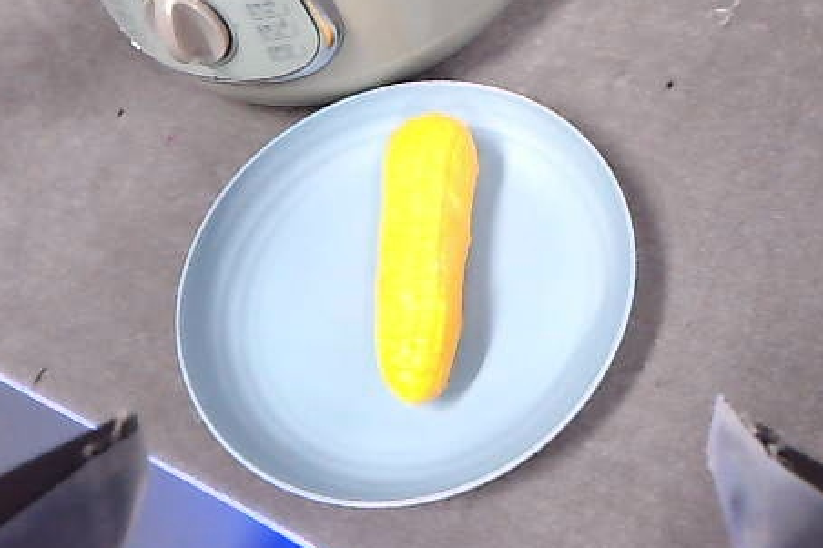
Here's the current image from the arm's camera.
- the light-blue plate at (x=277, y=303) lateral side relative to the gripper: left
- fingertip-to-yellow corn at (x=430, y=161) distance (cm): 23
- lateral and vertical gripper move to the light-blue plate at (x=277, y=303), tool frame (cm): left by 7; down by 8
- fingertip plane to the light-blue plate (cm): 24
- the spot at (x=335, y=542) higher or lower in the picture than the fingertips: lower
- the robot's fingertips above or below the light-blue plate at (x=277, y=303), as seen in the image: below
